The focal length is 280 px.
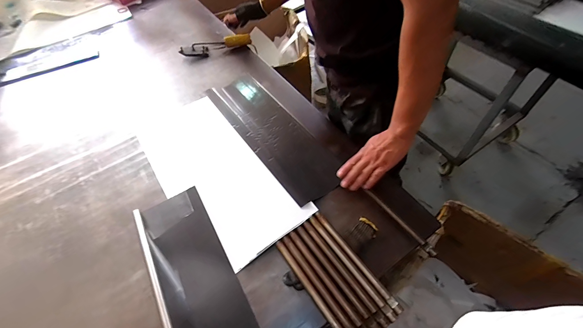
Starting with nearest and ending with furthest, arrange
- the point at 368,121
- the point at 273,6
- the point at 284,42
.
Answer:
the point at 368,121
the point at 273,6
the point at 284,42

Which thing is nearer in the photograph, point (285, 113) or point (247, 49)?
point (285, 113)

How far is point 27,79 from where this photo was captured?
3.716ft

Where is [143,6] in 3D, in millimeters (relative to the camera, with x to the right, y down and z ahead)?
(-756, -803, 1442)

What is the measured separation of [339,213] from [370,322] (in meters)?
0.231

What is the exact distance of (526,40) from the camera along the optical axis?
1.045m

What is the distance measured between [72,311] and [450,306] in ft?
3.781

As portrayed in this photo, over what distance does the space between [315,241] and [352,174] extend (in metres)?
0.187

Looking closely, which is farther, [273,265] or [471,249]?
[471,249]

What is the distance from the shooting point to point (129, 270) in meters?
0.635

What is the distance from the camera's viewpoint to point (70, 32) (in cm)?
129.3

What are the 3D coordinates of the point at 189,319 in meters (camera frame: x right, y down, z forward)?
(-0.196, 0.299, 0.543)

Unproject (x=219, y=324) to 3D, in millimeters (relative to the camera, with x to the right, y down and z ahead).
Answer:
(-140, 313, 548)

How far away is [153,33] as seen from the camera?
4.058ft

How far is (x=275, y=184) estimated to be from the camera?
0.718m

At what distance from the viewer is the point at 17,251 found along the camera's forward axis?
2.219ft

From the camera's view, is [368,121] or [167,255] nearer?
[167,255]

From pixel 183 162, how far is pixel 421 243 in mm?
649

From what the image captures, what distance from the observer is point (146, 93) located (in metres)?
1.002

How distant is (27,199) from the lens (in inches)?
30.18

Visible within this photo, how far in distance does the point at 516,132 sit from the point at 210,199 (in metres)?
2.120

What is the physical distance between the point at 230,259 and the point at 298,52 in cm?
154.7

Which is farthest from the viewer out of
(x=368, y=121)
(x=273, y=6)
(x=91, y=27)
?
(x=91, y=27)
